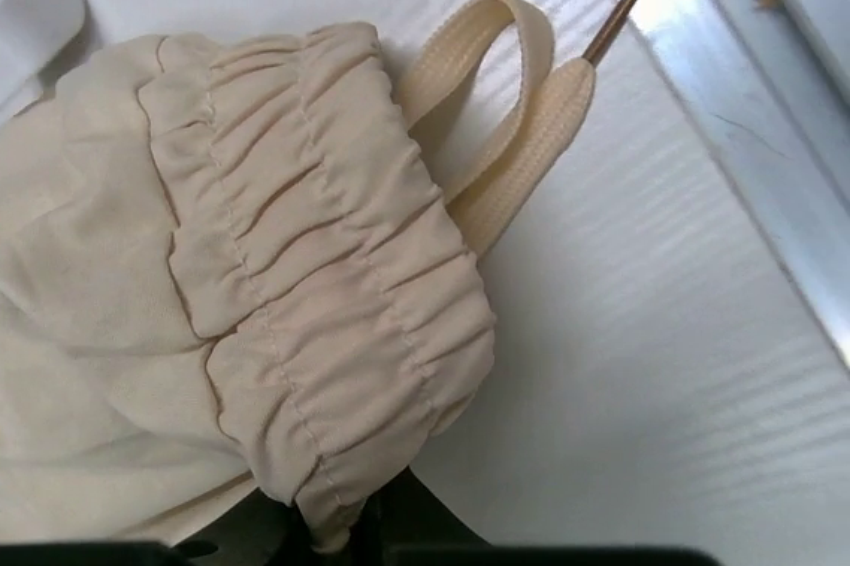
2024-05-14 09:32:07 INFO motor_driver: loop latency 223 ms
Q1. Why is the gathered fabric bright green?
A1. The gathered fabric isn't bright green; it is beige.

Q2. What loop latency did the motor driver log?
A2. The motor driver logged a loop latency of 223 ms.

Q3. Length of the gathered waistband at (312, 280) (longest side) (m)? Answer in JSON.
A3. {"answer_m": 0.084}

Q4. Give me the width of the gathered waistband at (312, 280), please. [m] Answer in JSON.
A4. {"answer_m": 0.049}

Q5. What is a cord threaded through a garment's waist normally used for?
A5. Tightening the waist

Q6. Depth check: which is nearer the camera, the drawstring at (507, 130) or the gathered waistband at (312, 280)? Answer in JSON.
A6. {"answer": "gathered waistband"}

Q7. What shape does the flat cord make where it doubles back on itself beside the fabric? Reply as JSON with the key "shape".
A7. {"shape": "loop"}

